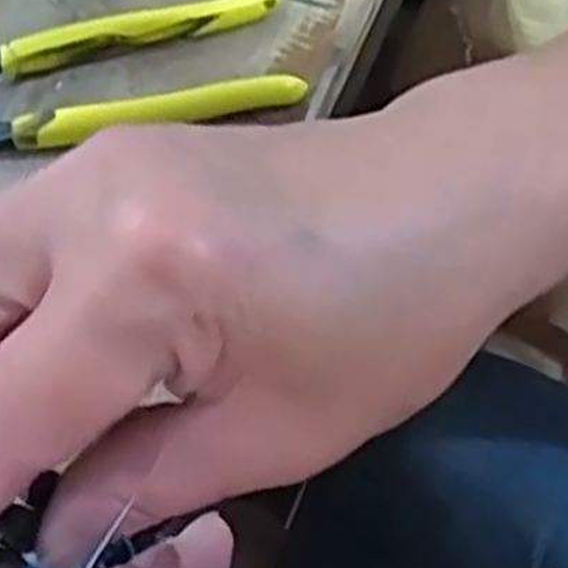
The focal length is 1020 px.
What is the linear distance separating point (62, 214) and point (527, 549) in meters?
0.35

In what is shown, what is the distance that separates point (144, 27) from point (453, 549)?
26.0 cm

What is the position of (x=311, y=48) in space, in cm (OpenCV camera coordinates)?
(1.0, -8.9, 39.1)

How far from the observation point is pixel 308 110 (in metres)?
0.38

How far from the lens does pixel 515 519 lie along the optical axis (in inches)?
17.94

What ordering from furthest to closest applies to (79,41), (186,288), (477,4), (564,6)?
(477,4), (564,6), (79,41), (186,288)

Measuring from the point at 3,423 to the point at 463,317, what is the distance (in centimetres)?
7.9

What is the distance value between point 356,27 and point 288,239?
25.8 centimetres

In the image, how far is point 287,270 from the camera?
0.16 meters

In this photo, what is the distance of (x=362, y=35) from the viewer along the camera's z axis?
15.72 inches

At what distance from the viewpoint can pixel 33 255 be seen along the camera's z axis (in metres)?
0.16

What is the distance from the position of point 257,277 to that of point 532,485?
338mm

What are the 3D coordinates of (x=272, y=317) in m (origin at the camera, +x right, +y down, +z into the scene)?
(-0.002, 0.005, 0.155)

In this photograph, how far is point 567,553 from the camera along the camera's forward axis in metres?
0.45

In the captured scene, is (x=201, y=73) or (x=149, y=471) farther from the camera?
(x=201, y=73)

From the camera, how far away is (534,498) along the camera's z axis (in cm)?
45.7

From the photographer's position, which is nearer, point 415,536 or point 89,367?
point 89,367

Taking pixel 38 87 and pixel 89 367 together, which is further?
pixel 38 87

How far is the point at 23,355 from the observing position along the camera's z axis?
155 millimetres

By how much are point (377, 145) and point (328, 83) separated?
0.653 ft

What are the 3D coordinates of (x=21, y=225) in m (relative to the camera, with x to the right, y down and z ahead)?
(-0.043, -0.009, 0.163)

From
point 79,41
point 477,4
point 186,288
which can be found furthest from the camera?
point 477,4

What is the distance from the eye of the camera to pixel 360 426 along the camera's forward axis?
174 millimetres
